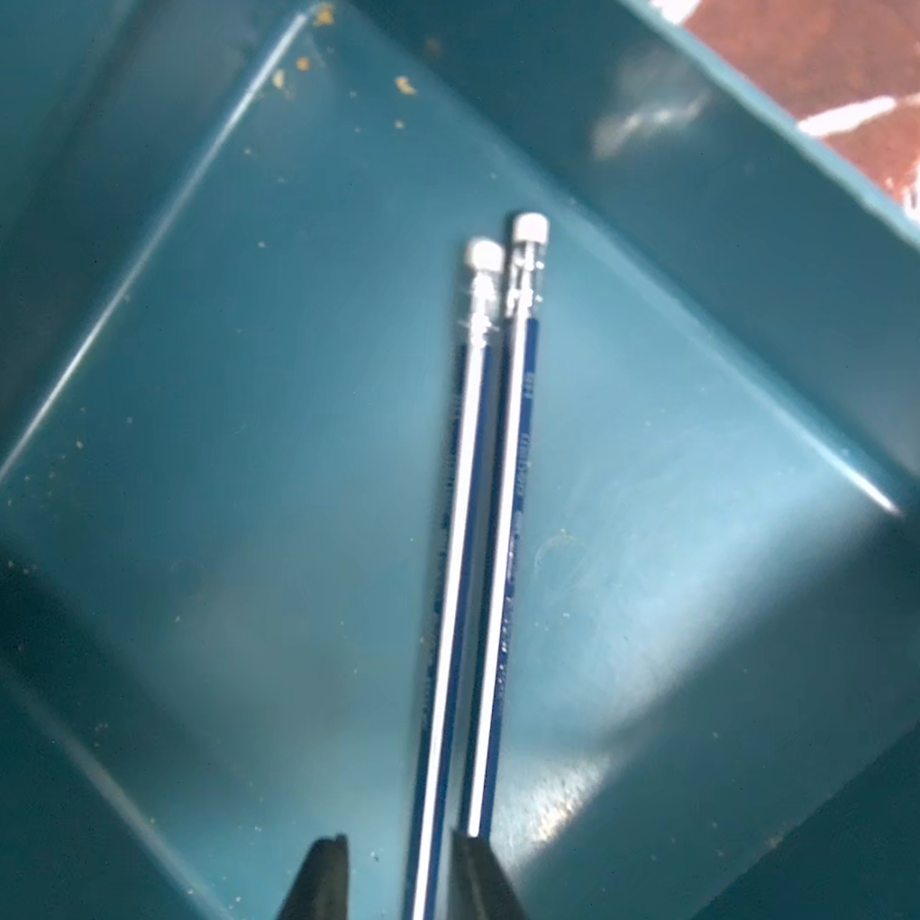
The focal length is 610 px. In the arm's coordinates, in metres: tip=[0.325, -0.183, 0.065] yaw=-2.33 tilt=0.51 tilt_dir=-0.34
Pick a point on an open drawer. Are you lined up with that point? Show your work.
Open drawer: at (233, 542)
Spot straight below the gripper: (439, 751)
Error right in the image ≈ -0.050 m
Error up in the image ≈ 0.044 m
Image right, in the arm's axes = (cos(yaw), sin(yaw)) = (cos(-2.33), sin(-2.33)) = (-0.688, -0.725)
Image up, in the arm's axes = (-sin(yaw), cos(yaw)) = (0.725, -0.688)
Move = error right × image right + error up × image up = -0.050 × (-0.688, -0.725) + 0.044 × (0.725, -0.688) = (0.066, 0.006) m
Target = tip + move = (0.325, -0.183) + (0.066, 0.006) = (0.391, -0.177) m
Distance to move = √(0.066² + 0.006²) = 0.066 m
Lined up (within 0.02 m)? 0.066 ≥ 0.02, so no
